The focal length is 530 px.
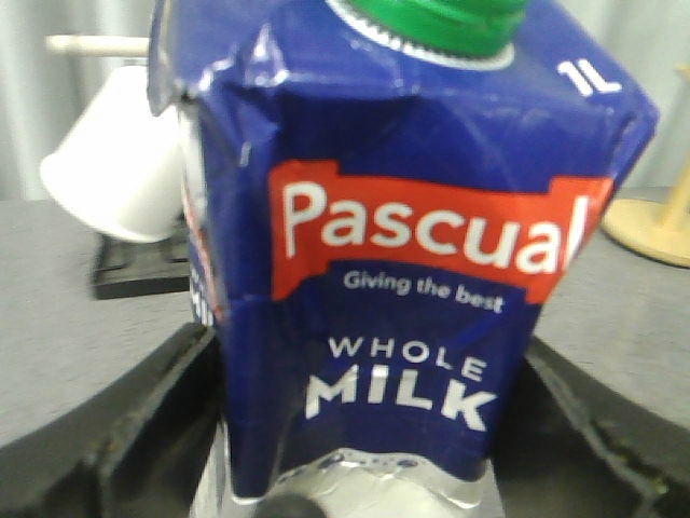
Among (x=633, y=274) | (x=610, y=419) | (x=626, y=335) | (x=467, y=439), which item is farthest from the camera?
(x=633, y=274)

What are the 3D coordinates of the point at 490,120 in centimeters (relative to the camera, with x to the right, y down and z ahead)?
(1.7, -1.3, 6.1)

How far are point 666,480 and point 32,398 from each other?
35.1cm

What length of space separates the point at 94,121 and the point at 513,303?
0.325 m

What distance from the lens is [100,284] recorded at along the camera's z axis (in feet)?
1.341

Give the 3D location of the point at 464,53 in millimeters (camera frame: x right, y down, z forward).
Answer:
(14, -22, 65)

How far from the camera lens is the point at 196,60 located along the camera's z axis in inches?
2.39

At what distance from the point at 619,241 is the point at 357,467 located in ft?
1.693

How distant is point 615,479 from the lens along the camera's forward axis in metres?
0.070

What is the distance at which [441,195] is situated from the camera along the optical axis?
0.219 ft

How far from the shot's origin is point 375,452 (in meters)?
0.100

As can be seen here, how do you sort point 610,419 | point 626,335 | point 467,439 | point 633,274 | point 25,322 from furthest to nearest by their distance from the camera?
point 633,274 → point 626,335 → point 25,322 → point 467,439 → point 610,419

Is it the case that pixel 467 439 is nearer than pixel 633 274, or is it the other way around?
pixel 467 439

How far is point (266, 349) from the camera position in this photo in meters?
0.079

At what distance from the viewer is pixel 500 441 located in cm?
10.0

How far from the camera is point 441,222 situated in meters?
0.069

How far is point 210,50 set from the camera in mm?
61

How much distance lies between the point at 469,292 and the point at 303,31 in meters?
0.042

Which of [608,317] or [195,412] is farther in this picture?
[608,317]

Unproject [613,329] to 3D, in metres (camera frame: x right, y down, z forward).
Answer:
(0.211, 0.074, 0.419)

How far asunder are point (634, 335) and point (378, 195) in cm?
42.0

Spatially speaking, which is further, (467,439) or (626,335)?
(626,335)

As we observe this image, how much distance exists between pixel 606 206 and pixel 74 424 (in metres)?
0.076
